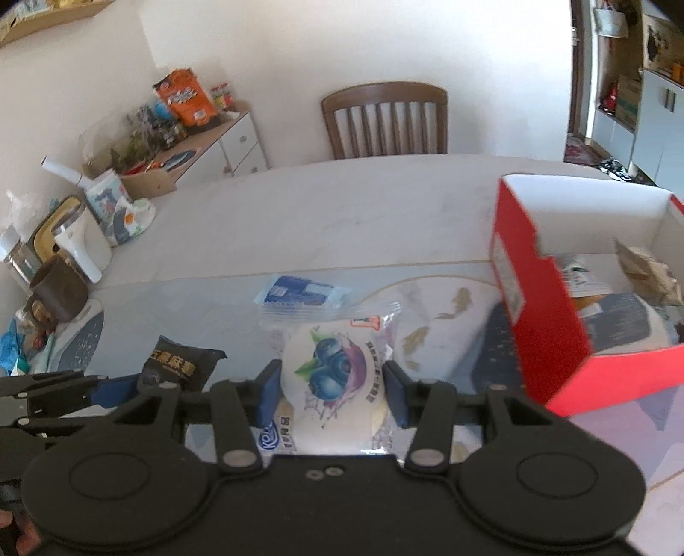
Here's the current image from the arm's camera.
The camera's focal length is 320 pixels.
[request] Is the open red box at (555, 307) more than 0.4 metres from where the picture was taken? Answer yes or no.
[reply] no
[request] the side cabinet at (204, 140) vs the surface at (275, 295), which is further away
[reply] the side cabinet at (204, 140)
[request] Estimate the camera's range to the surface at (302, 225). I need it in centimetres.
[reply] 45.8 centimetres
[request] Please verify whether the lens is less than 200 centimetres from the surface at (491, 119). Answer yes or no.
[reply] yes
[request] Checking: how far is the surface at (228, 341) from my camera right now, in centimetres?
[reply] 33.8 centimetres
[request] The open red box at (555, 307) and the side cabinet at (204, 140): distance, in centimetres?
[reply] 101.3 centimetres
